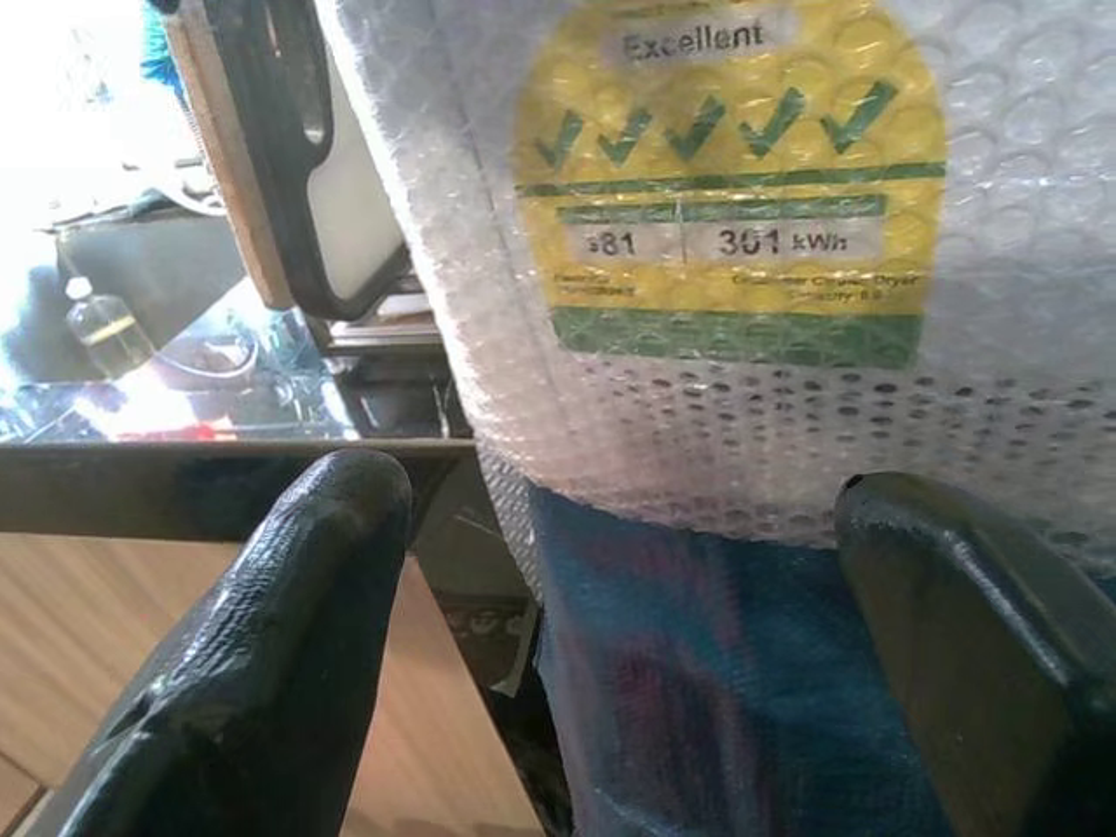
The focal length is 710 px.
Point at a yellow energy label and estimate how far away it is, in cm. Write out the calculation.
Pixel: (729, 161)
Edges: (517, 183), (942, 183)
Size in the image = 942 - 517 = 425 px
Actual size ≈ 8.1 cm
Depth = focal length · actual size / size in the image = 710 · 8.1 / 425 = 13.5 cm
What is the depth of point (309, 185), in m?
0.321
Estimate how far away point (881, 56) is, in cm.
11.0
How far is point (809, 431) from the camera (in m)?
0.168
